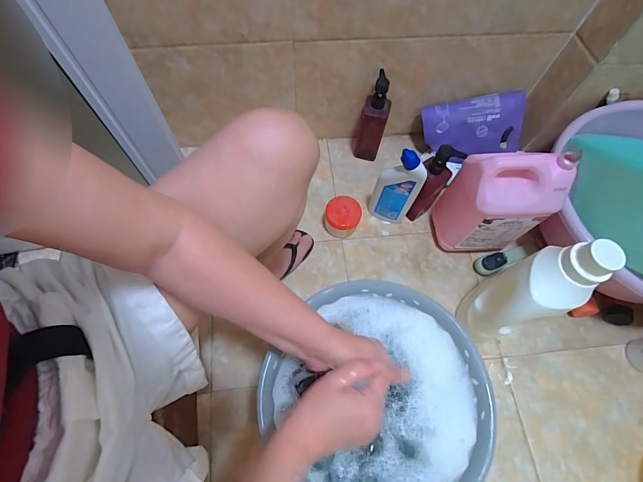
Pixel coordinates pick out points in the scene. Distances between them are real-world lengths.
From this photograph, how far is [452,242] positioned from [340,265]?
0.23 m

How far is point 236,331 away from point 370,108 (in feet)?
1.60

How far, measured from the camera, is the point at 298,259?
0.68m

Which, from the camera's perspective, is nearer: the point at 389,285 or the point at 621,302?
the point at 389,285

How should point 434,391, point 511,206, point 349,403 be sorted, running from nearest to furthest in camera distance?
point 349,403 → point 434,391 → point 511,206

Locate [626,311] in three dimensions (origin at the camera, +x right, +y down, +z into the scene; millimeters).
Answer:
(557, 129, 621)

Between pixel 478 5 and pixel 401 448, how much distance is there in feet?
2.10

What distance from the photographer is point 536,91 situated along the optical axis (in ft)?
2.16

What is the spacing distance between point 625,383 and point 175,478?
748mm

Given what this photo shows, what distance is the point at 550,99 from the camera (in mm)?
650

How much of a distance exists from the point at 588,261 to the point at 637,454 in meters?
0.41

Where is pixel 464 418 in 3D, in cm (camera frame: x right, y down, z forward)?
(18.1, 22.4, 42.9)

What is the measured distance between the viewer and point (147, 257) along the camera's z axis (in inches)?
11.02

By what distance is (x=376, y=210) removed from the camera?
0.71 metres

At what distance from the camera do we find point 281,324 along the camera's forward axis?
33.7cm

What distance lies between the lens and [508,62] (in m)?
0.61

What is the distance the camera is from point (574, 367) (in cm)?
63.1

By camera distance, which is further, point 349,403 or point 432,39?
point 432,39

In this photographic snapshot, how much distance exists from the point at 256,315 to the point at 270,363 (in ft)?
0.45

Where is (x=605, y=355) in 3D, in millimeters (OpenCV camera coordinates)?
(528, 213, 630)

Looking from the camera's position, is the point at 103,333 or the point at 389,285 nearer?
the point at 103,333

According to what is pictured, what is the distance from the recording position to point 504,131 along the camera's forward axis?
2.255 ft

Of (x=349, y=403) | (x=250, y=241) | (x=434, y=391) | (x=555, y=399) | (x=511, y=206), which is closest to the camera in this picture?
(x=349, y=403)
